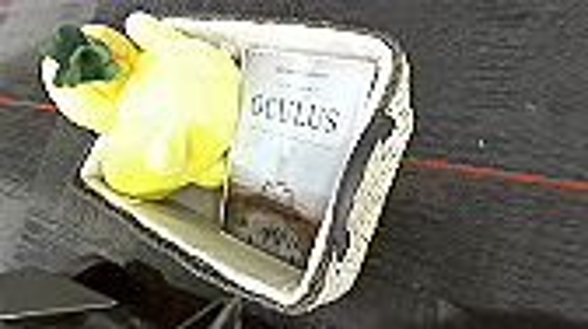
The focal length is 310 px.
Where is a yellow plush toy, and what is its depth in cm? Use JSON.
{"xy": [155, 99], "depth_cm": 35.0}
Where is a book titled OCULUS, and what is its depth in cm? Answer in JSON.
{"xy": [306, 89], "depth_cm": 35.1}
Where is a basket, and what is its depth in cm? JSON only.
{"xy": [173, 225], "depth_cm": 39.1}
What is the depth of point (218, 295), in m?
0.499
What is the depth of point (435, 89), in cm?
43.7
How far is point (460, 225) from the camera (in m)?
0.389
